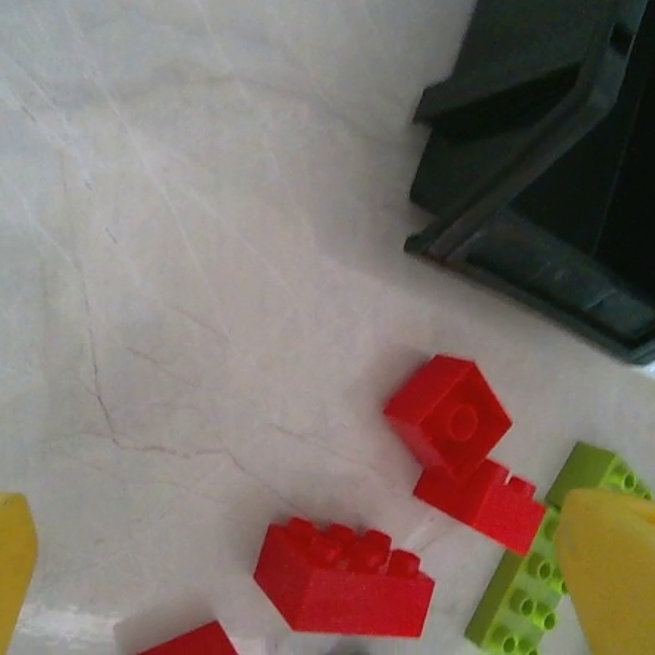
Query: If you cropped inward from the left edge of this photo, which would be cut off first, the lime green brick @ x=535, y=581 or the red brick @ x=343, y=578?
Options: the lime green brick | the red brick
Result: the red brick
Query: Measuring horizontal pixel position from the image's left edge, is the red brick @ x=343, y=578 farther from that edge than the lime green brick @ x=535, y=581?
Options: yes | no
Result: no
